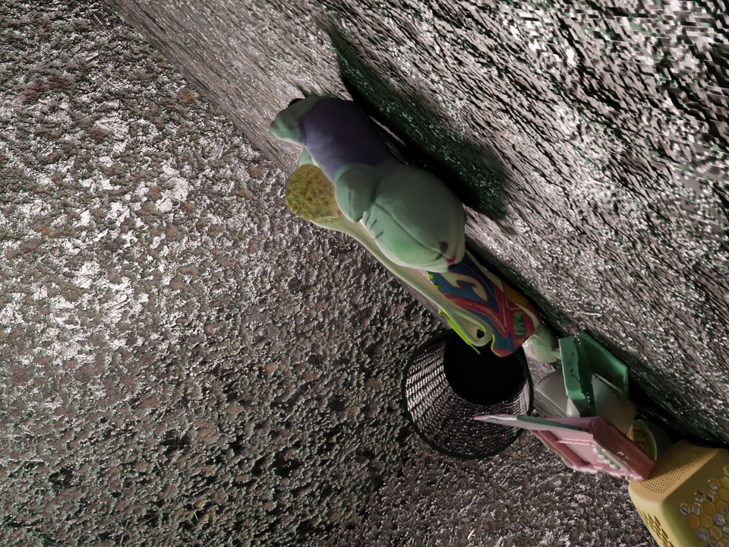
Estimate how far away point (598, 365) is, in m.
0.799
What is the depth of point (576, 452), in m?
0.862
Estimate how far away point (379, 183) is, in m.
0.627
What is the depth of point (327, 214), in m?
1.092
